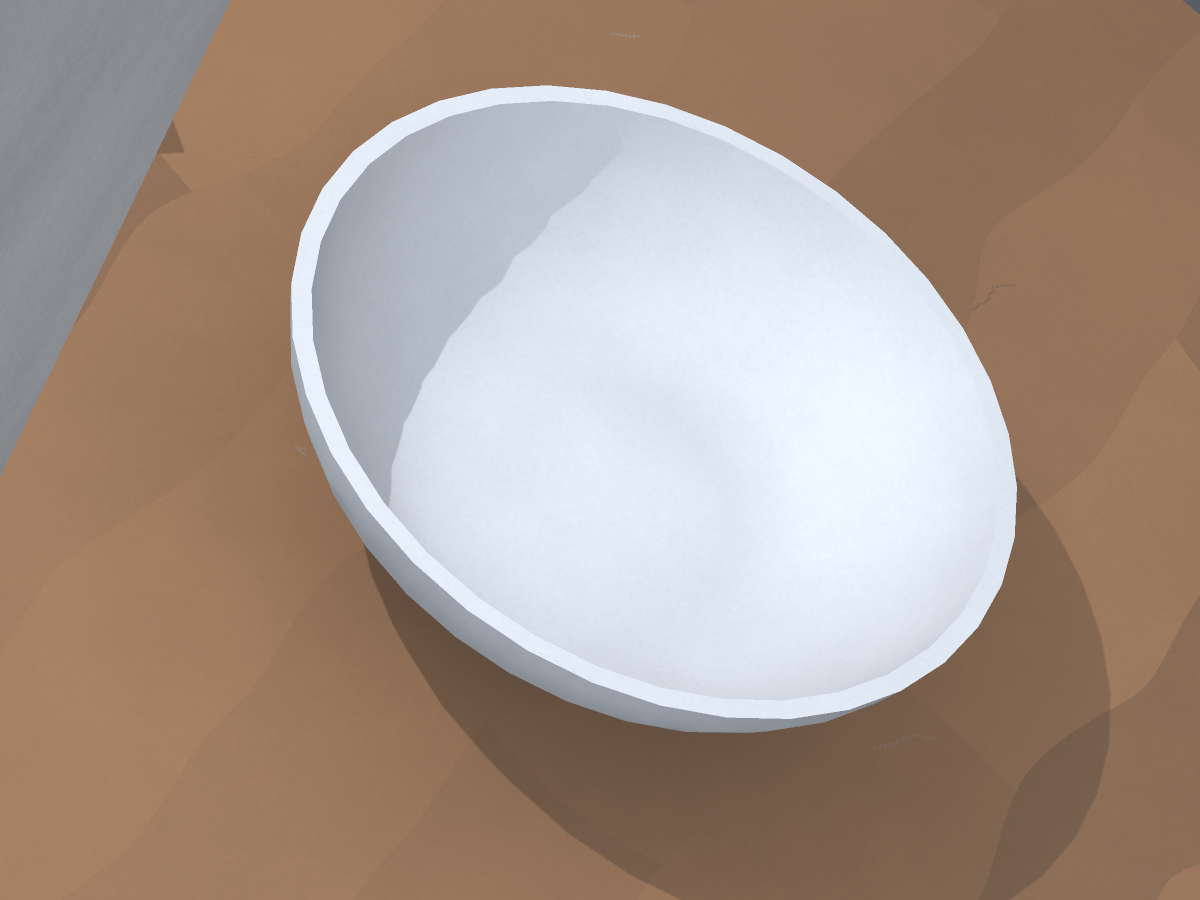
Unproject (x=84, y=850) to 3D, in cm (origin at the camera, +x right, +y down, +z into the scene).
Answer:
(-6.8, 5.3, 57.1)

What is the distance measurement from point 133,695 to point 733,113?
0.169 meters

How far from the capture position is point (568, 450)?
64.1 cm

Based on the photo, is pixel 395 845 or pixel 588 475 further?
pixel 588 475

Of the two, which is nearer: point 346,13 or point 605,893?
point 605,893

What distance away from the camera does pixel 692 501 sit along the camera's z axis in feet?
2.115

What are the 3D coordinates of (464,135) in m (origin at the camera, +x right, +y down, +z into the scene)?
(-0.020, -0.046, 0.642)

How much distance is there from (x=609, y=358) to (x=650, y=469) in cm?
2.1

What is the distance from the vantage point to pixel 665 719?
1.936 ft

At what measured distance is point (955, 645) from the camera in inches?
24.11

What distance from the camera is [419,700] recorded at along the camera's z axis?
0.607m

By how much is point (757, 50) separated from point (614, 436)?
0.098 meters

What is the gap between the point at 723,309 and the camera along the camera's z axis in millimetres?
663

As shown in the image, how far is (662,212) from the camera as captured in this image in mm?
661

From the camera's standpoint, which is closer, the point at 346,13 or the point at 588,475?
the point at 588,475

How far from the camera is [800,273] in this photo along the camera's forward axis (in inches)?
26.04

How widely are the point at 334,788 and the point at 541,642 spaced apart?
36 millimetres
